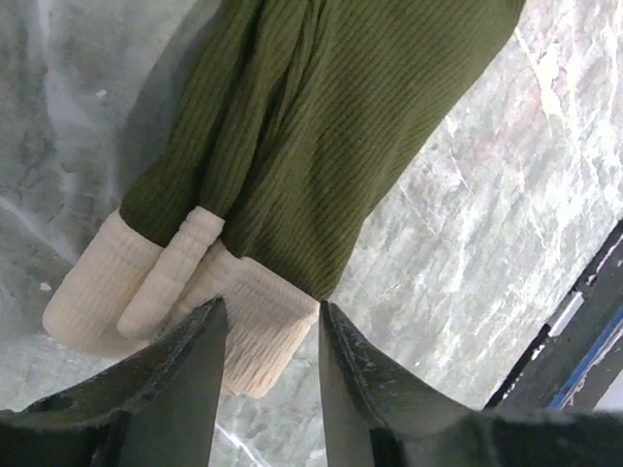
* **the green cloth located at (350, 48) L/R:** Right.
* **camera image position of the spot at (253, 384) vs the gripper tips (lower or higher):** Lower.
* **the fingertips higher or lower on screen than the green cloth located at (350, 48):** Lower.
